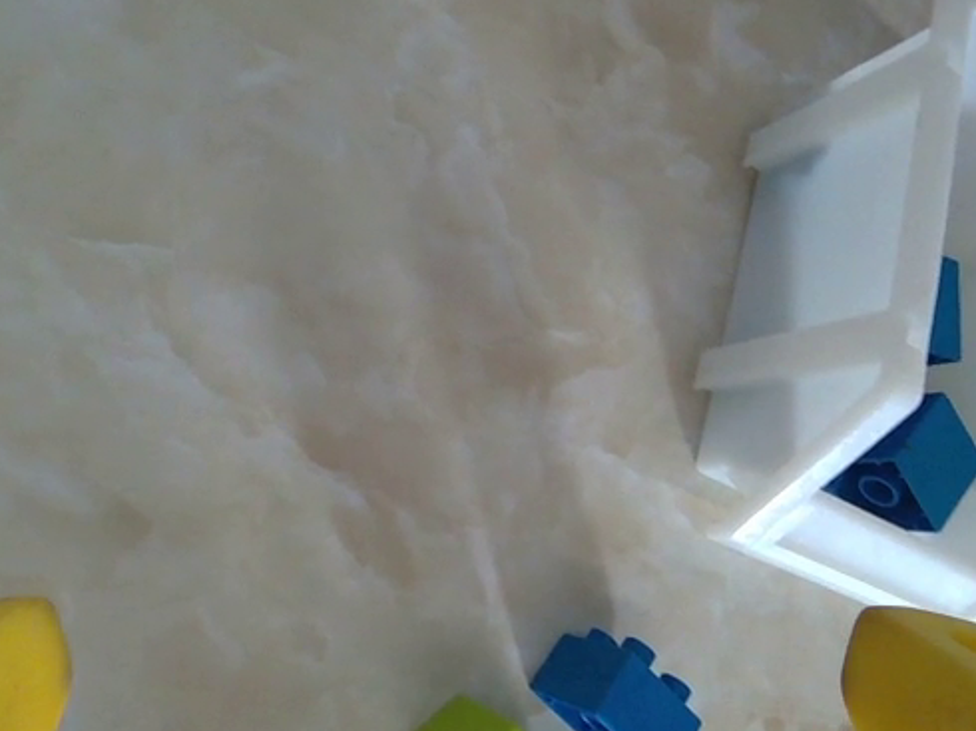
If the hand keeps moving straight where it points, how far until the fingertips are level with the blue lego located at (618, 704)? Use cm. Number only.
7.1
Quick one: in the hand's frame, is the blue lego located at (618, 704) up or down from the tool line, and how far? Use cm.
down: 9.5
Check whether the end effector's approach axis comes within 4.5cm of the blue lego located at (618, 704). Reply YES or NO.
NO
